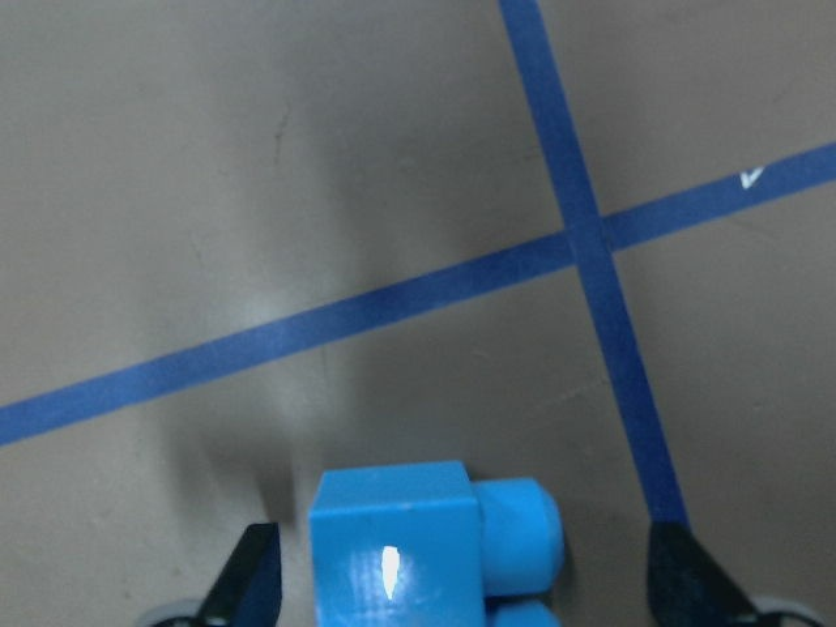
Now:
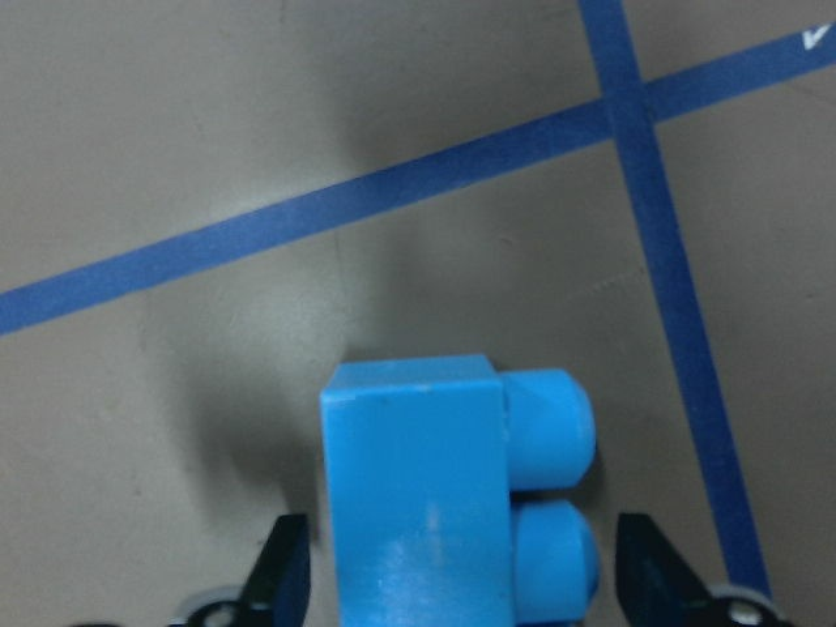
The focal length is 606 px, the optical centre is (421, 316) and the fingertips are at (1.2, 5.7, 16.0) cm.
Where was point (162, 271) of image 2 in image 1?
[159, 385]
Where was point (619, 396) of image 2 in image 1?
[587, 497]
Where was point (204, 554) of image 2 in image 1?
out of view
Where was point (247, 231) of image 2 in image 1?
[240, 349]
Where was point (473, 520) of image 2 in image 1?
[451, 625]
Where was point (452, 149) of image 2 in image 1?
[430, 275]
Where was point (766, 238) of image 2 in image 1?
[715, 353]
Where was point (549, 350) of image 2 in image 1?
[520, 455]
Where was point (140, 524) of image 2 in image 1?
out of view
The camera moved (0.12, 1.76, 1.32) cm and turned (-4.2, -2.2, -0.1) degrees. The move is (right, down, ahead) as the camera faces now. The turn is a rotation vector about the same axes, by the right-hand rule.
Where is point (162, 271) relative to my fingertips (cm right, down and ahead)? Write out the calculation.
Same point in image 1: (159, 385)
Lens distortion: small
Without the rotation = (159, 385) rotated by (4.2, 2.2, 0.1) degrees = (187, 339)
Disparity in y = 339 - 271 = 68 px
Pixels from centre = 339 - 316 = 23 px
Depth = (focal length * move down - pixels from centre * move ahead) / disparity = (606 * 1.76 - 23 * 1.32) / 68 = (1066.56 - 30.36) / 68 = 1036.2 / 68 = 15.2 cm
Right of the camera = (x - centre x) * depth / focal length = (162 - 421) * 15.2 / 606 = -6.5 cm
Down from the camera = (y - centre y) * depth / focal length = (271 - 316) * 15.2 / 606 = -1.1 cm
From the fingertips = (right, down, depth) - fingertips = (-6.5, -1.1, 15.2) - (1.2, 5.7, 16.0) = (-7.7, -6.8, -0.8) cm
Is that point where the fingertips would close? no
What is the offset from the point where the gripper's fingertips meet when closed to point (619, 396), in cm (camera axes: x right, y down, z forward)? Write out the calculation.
Same point in image 1: (587, 497)
Lens distortion: small
Without the rotation = (587, 497) rotated by (4.2, 2.2, 0.1) degrees = (609, 452)
Disparity in y = 452 - 396 = 56 px
Pixels from centre = 452 - 316 = 136 px
Depth = (focal length * move down - pixels from centre * move ahead) / disparity = (606 * 1.76 - 136 * 1.32) / 56 = (1066.56 - 179.52) / 56 = 887.04 / 56 = 15.8 cm
Right of the camera = (x - centre x) * depth / focal length = (619 - 421) * 15.8 / 606 = 5.2 cm
Down from the camera = (y - centre y) * depth / focal length = (396 - 316) * 15.8 / 606 = 2.1 cm
From the fingertips = (right, down, depth) - fingertips = (5.2, 2.1, 15.8) - (1.2, 5.7, 16.0) = (4.0, -3.6, -0.2) cm
Is that point where the fingertips would close? no
